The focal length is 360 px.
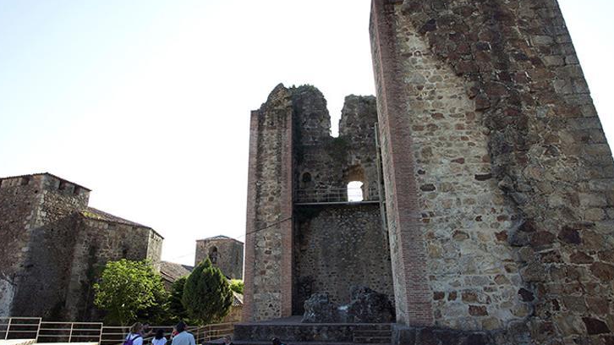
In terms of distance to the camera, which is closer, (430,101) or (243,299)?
(430,101)

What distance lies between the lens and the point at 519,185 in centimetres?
668

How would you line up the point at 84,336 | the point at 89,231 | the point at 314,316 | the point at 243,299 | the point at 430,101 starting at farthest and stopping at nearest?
1. the point at 89,231
2. the point at 84,336
3. the point at 243,299
4. the point at 314,316
5. the point at 430,101

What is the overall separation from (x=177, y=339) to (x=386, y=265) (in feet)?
30.6

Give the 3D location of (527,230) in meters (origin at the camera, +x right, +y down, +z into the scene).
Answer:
(3.78, 0.99, 6.42)

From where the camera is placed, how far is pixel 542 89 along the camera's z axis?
7.20 meters

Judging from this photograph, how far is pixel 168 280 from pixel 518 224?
2496 centimetres

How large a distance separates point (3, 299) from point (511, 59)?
23352 mm

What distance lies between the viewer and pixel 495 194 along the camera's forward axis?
6812mm

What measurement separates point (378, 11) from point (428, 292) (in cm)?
603

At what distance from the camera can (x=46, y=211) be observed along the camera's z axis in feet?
65.7

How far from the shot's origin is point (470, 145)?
717 cm

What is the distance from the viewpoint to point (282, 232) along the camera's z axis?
14.4 metres

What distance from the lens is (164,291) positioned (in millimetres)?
21089

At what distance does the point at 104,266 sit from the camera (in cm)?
2140

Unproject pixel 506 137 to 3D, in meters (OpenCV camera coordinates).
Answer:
(3.76, -0.67, 6.98)

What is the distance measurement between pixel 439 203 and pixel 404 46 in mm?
3521

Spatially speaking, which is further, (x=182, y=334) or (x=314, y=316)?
(x=314, y=316)

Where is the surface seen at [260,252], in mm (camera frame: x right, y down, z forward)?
(-1817, 3129, 14285)

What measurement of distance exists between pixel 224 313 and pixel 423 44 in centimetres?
1666

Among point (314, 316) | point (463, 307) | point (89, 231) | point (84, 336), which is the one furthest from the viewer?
point (89, 231)

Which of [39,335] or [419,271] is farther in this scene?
[39,335]

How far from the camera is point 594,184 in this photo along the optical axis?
21.5 feet
